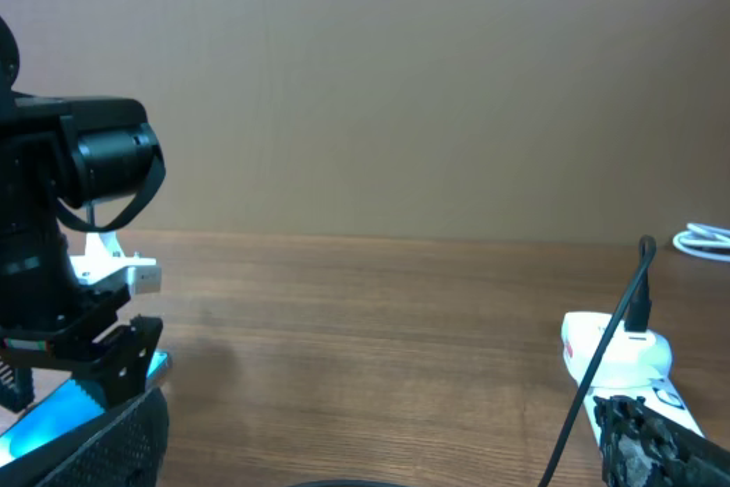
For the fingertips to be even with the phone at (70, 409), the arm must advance 18.4 cm.
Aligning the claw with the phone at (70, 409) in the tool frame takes 23.9 cm left and 17.9 cm down.
